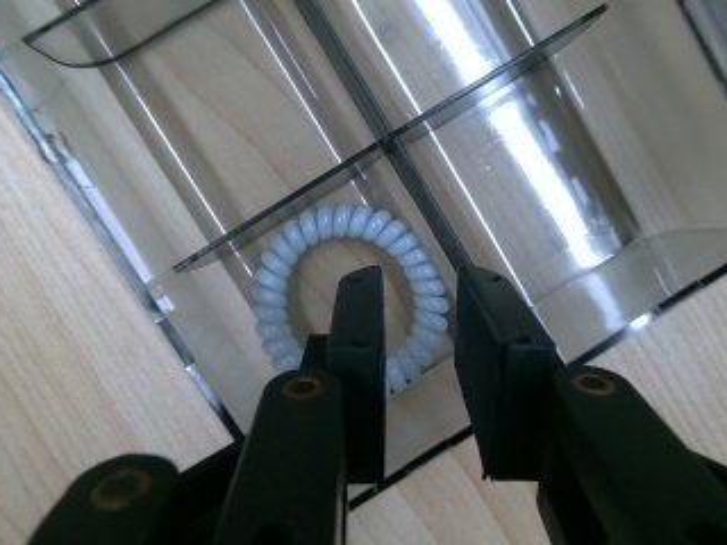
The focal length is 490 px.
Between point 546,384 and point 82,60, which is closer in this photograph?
point 546,384

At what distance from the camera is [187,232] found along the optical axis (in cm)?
13.9

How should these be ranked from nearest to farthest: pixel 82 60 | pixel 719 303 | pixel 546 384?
pixel 546 384 < pixel 82 60 < pixel 719 303

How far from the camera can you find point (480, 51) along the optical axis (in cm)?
13.8

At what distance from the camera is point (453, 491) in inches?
5.82

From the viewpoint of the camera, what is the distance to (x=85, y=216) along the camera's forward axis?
0.138 meters

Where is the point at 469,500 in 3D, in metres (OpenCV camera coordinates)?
(0.032, 0.069, 0.148)

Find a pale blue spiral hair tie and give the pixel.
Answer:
(289, 266)

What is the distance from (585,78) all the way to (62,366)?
17.0 cm

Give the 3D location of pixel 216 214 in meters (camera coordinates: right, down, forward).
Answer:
(-0.041, -0.016, 0.139)

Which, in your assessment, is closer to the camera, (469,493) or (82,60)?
(82,60)

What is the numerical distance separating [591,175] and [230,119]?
0.105 m

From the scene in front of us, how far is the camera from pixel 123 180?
0.449 ft

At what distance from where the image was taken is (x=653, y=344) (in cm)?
14.7

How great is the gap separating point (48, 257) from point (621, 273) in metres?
0.160

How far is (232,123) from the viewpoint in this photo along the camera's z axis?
137mm

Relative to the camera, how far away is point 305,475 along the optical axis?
0.181ft

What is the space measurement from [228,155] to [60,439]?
94mm
